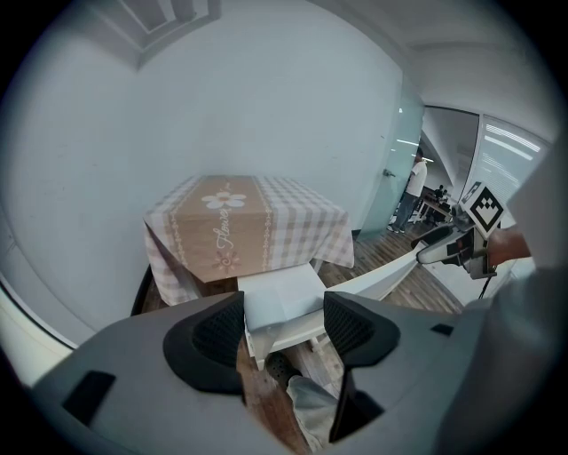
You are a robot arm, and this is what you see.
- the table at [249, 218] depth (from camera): 439 millimeters
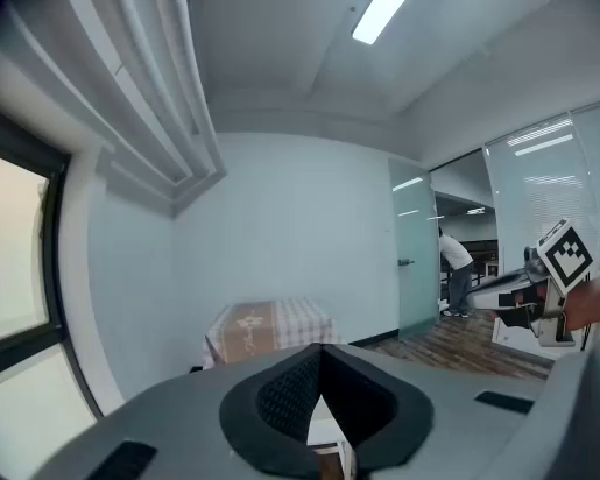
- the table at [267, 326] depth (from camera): 982 millimeters
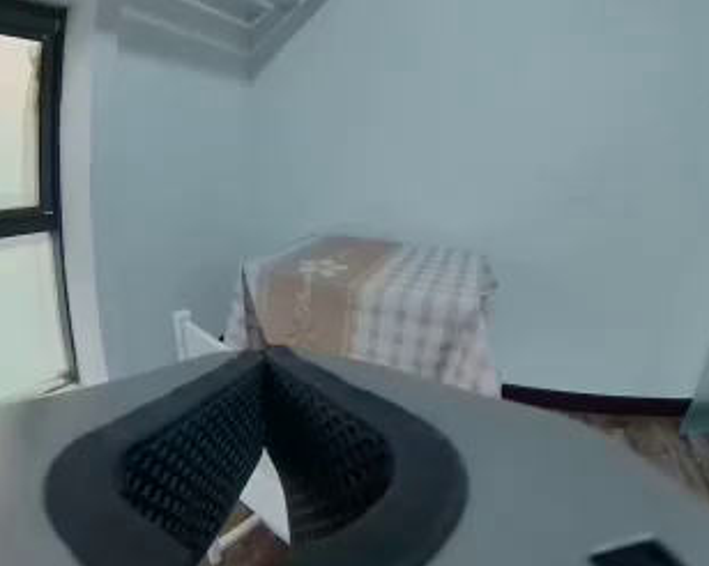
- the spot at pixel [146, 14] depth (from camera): 968 millimeters
